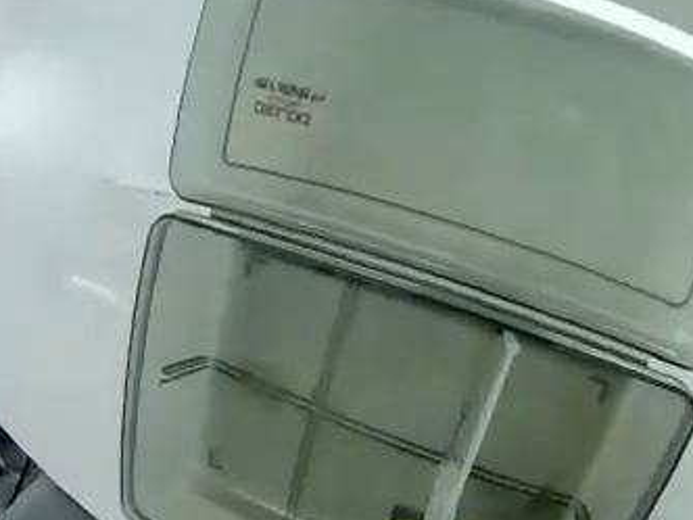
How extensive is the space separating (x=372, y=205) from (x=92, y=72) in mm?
217

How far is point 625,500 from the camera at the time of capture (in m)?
0.09

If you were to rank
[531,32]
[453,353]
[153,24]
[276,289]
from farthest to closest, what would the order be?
[153,24]
[276,289]
[453,353]
[531,32]

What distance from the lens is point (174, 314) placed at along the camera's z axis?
0.478 ft

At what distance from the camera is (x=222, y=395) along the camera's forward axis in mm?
172

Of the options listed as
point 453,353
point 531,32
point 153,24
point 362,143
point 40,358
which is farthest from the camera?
point 40,358

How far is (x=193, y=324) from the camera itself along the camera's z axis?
157 mm

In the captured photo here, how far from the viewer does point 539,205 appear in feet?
0.33

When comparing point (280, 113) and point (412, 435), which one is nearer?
point (280, 113)

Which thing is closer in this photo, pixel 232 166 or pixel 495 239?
pixel 495 239

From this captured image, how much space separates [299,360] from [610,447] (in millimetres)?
118

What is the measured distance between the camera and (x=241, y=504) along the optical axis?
0.16 m

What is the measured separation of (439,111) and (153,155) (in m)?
0.14

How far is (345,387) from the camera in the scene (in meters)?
0.15

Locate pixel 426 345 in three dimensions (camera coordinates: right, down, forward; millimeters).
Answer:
(27, 29, 145)

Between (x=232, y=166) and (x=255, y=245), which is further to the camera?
(x=255, y=245)

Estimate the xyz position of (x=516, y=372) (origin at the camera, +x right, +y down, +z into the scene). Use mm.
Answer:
(56, 37, 135)

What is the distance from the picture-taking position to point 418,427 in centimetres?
14.5

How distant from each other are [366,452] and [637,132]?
0.14 metres

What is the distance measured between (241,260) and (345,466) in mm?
89

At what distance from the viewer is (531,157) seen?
0.10 meters

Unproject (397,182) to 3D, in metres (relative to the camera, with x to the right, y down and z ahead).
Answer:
(0.013, -0.020, 0.114)

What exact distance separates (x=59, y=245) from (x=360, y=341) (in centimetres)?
18.9
